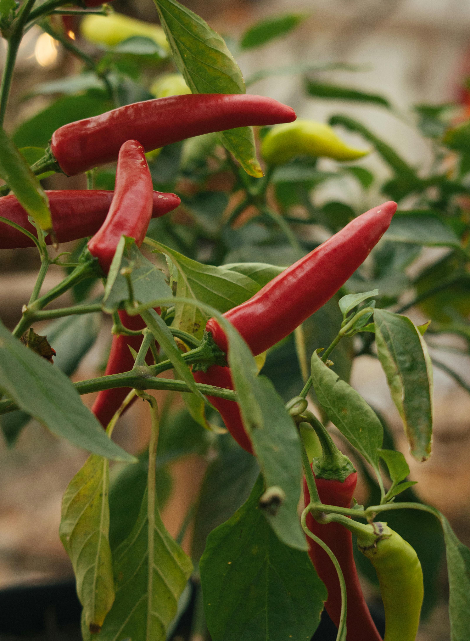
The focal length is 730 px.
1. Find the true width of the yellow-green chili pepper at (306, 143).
0.9 inches
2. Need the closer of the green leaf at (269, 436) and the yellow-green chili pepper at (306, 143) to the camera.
the green leaf
